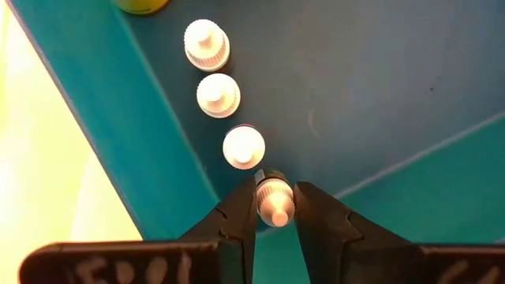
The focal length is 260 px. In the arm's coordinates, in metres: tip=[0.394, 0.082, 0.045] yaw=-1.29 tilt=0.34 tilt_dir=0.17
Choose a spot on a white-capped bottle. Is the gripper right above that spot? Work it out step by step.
White-capped bottle: at (275, 199)
Where the gripper would land: (278, 188)
Offset right in the image ≈ -0.002 m
Offset up in the image ≈ -0.001 m
Image right, in the arm's axes = (cos(yaw), sin(yaw)) = (cos(-1.29), sin(-1.29)) = (0.277, -0.961)
Image up, in the arm's axes = (-sin(yaw), cos(yaw)) = (0.961, 0.277)
Move = offset right × image right + offset up × image up = -0.002 × (0.277, -0.961) + (-0.001) × (0.961, 0.277) = (-0.002, 0.002) m
New position = tip + move = (0.394, 0.082) + (-0.002, 0.002) = (0.392, 0.084) m
Distance to move = √((-0.002)² + 0.002²) = 0.003 m
Lined up (within 0.02 m)? 0.003 < 0.02, so yes
